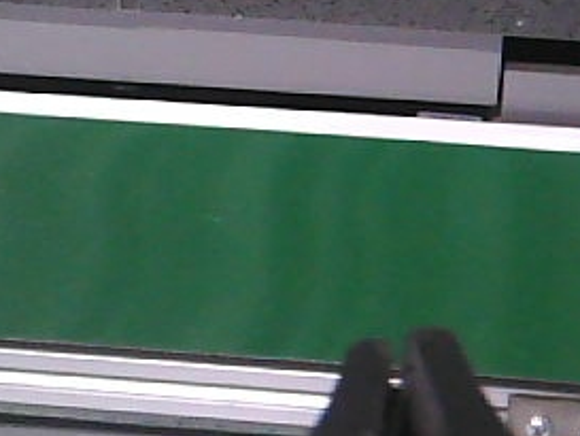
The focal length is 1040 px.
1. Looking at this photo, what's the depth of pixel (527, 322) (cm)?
About 32.5 centimetres
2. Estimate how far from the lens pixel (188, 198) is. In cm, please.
About 39.4 centimetres
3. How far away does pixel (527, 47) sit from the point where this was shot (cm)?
About 60.4 centimetres
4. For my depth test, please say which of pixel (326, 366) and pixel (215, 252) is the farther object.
Pixel (215, 252)
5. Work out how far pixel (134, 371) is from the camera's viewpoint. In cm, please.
About 31.9 centimetres
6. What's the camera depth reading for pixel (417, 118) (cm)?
About 62.8 centimetres
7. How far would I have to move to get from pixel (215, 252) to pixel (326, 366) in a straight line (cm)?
About 7.1 centimetres
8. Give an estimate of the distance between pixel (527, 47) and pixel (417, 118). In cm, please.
About 7.9 centimetres
